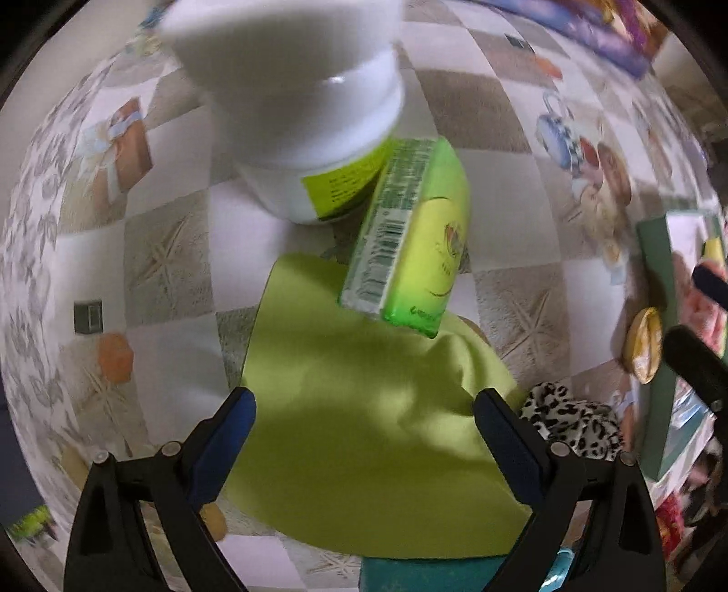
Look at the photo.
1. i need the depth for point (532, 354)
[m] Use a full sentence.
Point (532, 354) has a depth from the camera of 0.123 m.
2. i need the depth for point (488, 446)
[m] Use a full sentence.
Point (488, 446) has a depth from the camera of 0.091 m.
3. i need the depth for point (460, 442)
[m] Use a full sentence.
Point (460, 442) has a depth from the camera of 0.116 m.
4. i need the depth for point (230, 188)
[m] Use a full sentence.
Point (230, 188) has a depth from the camera of 0.116 m.
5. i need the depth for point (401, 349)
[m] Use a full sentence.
Point (401, 349) has a depth from the camera of 0.118 m.
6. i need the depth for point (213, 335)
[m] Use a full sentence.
Point (213, 335) has a depth from the camera of 0.117 m.
